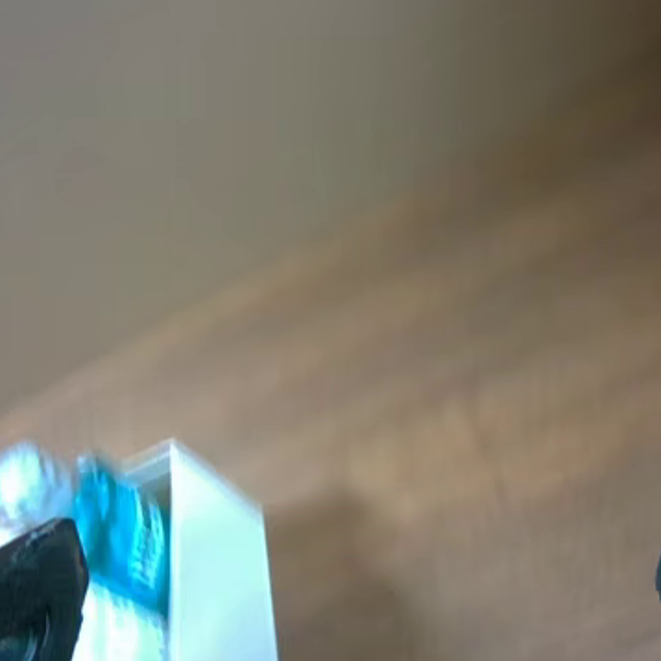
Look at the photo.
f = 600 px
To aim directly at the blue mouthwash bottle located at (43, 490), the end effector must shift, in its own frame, down.
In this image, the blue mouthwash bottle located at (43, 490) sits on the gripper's left.
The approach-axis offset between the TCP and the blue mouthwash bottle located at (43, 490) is 16.1 cm.
